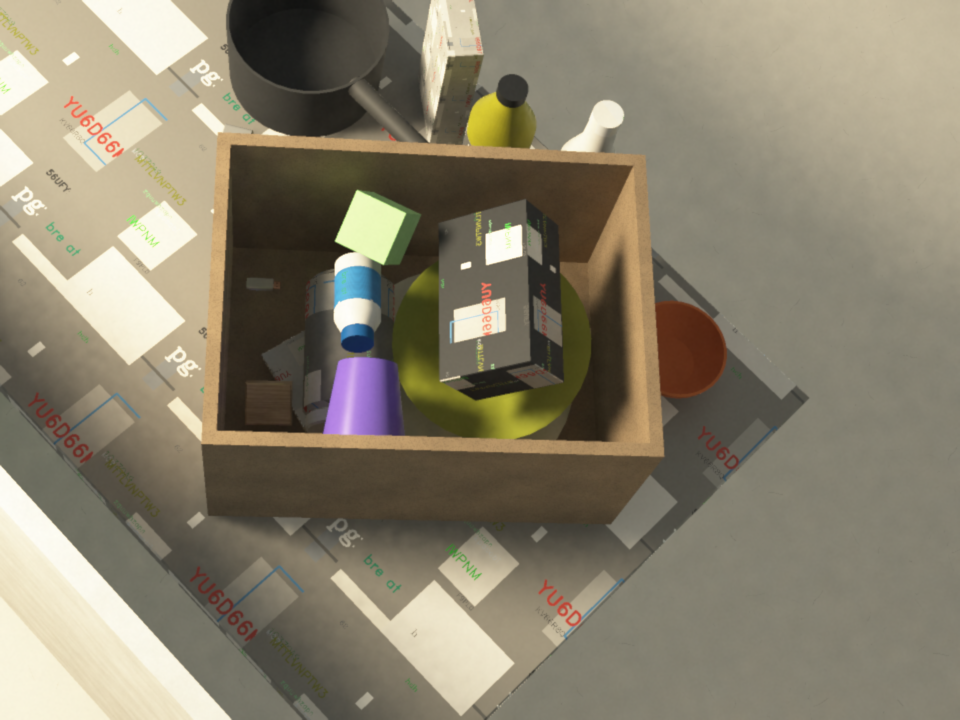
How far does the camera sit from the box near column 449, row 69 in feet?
5.1 feet
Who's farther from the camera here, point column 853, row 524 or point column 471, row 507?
Point column 853, row 524
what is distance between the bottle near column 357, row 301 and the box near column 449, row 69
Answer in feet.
0.9 feet
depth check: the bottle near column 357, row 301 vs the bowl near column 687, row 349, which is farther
The bowl
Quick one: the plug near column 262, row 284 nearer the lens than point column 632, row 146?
Yep
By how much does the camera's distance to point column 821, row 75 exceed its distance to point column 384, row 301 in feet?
4.4 feet
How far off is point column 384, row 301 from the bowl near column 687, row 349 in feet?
1.1 feet
